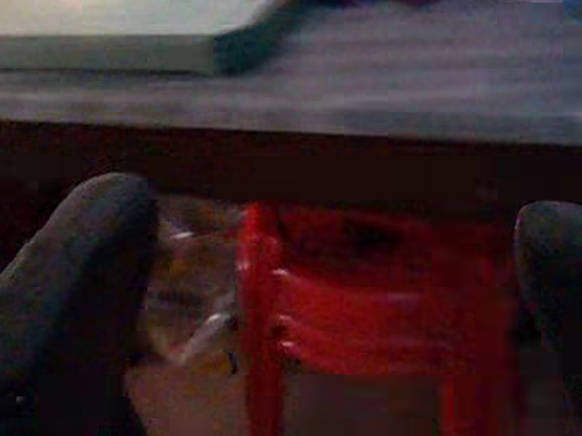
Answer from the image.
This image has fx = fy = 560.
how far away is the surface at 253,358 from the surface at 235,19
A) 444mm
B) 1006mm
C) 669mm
A

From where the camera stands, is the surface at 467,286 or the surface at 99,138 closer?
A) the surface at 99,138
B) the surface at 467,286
A

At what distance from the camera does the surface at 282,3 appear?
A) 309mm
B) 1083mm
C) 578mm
A

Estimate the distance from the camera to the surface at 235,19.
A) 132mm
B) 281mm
B

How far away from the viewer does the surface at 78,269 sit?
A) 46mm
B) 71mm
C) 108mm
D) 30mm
B

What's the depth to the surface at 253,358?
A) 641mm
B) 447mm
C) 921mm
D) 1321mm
A

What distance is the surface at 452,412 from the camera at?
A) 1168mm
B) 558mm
B

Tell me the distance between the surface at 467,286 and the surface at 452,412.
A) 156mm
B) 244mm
A

